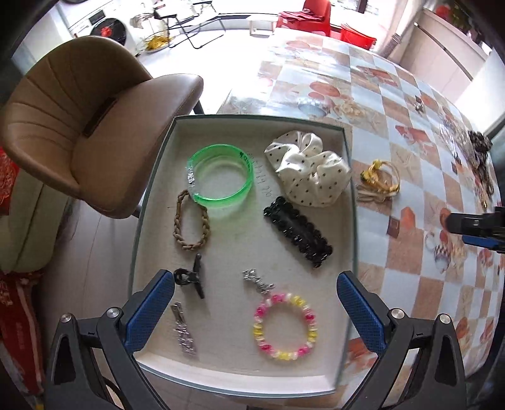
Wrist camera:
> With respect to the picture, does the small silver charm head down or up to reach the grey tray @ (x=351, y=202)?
up
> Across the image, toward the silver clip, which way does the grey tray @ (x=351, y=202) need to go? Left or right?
left
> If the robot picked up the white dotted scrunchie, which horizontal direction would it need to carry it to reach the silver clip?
left
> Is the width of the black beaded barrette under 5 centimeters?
yes
